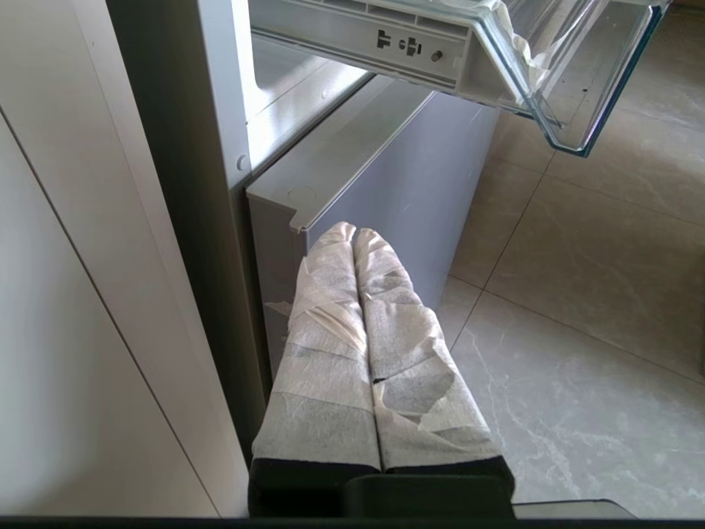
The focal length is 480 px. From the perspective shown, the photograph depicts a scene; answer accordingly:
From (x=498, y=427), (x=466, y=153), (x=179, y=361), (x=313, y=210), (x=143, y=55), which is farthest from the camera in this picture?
(x=498, y=427)

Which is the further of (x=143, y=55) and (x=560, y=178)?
(x=560, y=178)

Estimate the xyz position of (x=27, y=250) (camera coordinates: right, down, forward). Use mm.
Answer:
(-164, -7, 228)

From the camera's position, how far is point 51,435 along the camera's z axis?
0.297 metres

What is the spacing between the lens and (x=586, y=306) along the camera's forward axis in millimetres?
1368

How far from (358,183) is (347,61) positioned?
0.283 feet

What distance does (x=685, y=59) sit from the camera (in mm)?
2489

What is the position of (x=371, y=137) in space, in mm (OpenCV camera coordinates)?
(15, -102, 391)

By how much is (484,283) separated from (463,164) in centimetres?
70.5

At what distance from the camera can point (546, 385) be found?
1.191 metres

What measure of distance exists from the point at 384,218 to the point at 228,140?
0.200 m

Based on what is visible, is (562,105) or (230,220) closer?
(562,105)

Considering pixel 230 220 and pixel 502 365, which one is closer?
pixel 230 220

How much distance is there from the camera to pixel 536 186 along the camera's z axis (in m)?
1.708

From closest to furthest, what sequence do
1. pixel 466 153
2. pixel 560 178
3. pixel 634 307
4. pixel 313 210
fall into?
pixel 313 210 → pixel 466 153 → pixel 634 307 → pixel 560 178

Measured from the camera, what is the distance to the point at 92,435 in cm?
33.7

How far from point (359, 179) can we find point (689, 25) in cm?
323.7

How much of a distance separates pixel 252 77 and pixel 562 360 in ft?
3.797

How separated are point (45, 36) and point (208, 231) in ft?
0.614

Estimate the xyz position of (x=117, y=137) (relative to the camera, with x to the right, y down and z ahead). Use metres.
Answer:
(-0.128, -0.069, 0.252)

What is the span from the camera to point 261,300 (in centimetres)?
44.0

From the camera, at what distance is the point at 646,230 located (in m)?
1.609

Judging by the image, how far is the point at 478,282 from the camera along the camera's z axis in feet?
4.550
